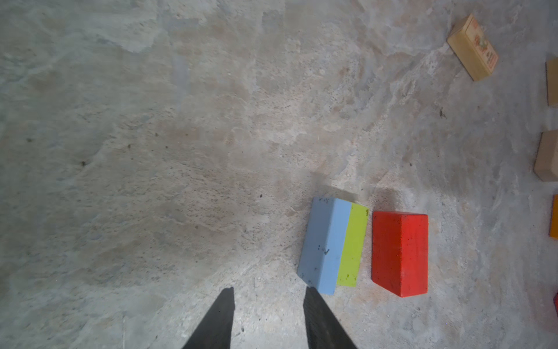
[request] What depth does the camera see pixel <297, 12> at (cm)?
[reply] From the lens, pixel <297, 12> is about 16.1 cm away.
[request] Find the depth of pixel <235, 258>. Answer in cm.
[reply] Measured from the camera, pixel <235, 258> is 14.1 cm away.
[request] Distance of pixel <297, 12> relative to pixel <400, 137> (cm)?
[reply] Between pixel <400, 137> and pixel <297, 12>, the distance is 14.3 cm.
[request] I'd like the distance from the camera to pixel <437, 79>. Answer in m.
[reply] Pixel <437, 79> lies at roughly 0.210 m from the camera.
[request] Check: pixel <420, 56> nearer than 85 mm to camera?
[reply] Nope.
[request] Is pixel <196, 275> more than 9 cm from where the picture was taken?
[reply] Yep.
